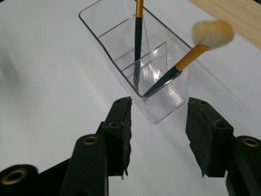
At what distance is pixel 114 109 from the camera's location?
89 millimetres

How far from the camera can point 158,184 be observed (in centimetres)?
20.5

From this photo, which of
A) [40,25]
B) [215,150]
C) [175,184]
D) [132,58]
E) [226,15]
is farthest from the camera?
[40,25]

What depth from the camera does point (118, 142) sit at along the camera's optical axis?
2.87 inches

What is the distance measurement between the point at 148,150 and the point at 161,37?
0.446 ft

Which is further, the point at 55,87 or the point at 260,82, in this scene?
the point at 55,87

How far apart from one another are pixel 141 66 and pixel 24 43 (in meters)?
0.29

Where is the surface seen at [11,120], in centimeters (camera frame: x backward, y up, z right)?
(-29.2, -3.6, -18.8)

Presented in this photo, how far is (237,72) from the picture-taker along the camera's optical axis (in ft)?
0.79

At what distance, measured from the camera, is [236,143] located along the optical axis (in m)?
0.07

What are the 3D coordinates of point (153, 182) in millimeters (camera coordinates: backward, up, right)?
(-207, -99, 28)

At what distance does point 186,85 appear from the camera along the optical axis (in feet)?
0.66

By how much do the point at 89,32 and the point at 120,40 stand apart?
38mm

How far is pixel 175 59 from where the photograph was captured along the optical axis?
0.624ft

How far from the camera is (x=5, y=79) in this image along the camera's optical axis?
0.33 meters

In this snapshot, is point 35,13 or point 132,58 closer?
point 132,58

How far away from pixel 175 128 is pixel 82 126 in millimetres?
131
